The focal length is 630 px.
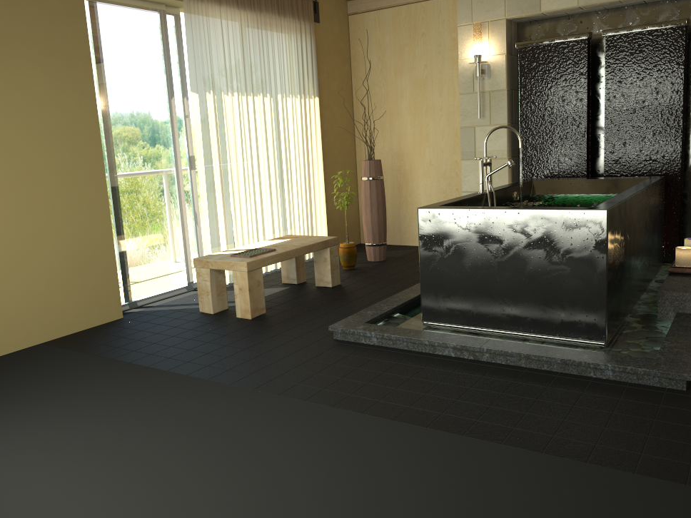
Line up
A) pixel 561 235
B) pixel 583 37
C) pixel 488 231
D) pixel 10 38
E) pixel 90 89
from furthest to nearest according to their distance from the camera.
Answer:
pixel 583 37
pixel 90 89
pixel 10 38
pixel 488 231
pixel 561 235

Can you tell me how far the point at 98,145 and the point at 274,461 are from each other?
289 centimetres

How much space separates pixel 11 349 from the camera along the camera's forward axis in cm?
391

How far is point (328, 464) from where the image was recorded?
2.34m

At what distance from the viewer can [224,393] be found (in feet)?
10.1

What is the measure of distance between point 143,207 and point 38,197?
976 mm

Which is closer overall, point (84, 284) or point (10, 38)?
point (10, 38)

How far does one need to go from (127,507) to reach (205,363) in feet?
4.61

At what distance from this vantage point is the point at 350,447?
2.46 metres

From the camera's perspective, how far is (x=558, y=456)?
90.5 inches

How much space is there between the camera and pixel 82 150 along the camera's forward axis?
13.9 feet

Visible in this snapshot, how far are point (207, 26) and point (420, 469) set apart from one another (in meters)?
4.09

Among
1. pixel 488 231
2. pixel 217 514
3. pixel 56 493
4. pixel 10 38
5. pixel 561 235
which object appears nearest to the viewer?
pixel 217 514

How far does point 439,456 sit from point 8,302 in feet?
9.52

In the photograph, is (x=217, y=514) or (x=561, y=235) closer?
(x=217, y=514)

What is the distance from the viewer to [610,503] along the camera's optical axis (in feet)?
6.56

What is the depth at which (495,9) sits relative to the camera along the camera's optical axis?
18.5ft

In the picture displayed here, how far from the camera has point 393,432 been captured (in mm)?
2557

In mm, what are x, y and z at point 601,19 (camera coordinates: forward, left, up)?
(5470, -2214, 2072)

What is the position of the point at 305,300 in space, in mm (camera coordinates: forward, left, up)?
(4800, 306, -311)

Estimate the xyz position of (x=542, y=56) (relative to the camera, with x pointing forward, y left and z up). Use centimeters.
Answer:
(551, -172, 177)

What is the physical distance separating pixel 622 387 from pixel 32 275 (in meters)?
3.46

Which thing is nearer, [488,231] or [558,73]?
[488,231]
